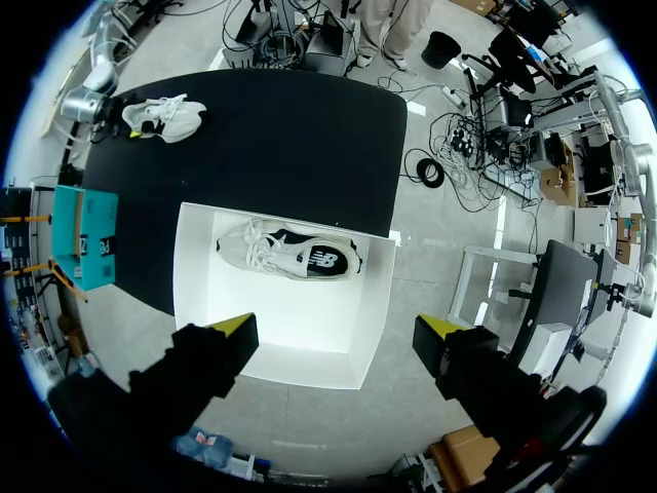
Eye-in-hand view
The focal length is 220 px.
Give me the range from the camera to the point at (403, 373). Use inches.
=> Estimated at 53 inches.
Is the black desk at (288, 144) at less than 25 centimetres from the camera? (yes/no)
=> no
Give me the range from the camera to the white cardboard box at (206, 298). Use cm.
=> Roughly 45 centimetres from the viewpoint.
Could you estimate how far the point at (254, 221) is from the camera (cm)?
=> I'd estimate 39 centimetres.
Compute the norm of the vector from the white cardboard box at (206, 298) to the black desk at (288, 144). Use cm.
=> Straight line: 41 centimetres.
